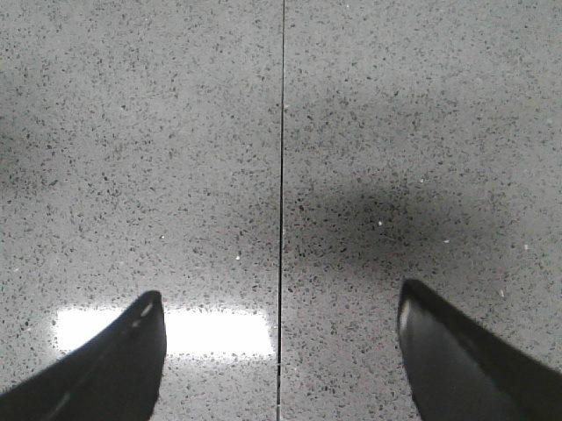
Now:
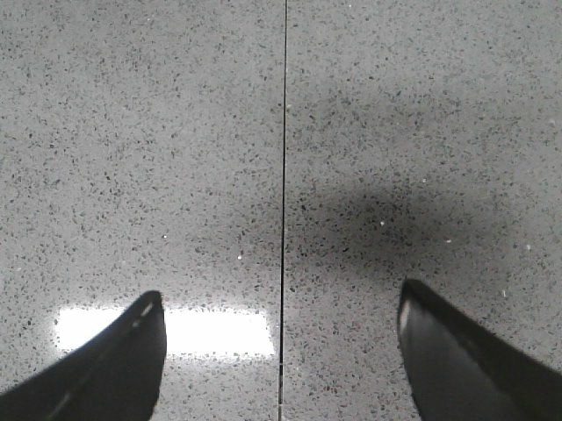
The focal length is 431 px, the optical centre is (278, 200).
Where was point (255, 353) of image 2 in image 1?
[253, 354]
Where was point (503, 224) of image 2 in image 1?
[501, 224]
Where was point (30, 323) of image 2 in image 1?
[27, 324]
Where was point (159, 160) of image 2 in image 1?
[157, 161]
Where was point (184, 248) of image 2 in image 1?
[182, 249]
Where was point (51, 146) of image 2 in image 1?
[48, 146]
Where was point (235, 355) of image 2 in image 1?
[233, 356]
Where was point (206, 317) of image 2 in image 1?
[204, 318]
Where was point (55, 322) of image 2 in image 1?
[53, 323]
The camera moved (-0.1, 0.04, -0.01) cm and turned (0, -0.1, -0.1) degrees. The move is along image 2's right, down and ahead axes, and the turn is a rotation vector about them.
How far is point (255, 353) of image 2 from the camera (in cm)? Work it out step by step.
Same point in image 1: (253, 354)
Lens distortion: small
Without the rotation = (253, 354) rotated by (0, 0.1, 0.1) degrees = (253, 354)
Shift in x = 253 - 255 = -2 px, too small to triangulate
Estimated depth ≈ 28.6 cm
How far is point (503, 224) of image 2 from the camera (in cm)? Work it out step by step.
Same point in image 1: (501, 224)
Lens distortion: small
Without the rotation = (501, 224) rotated by (0, 0.1, 0.1) degrees = (502, 224)
Shift in x = 502 - 503 = -1 px, too small to triangulate
Estimated depth ≈ 29.4 cm
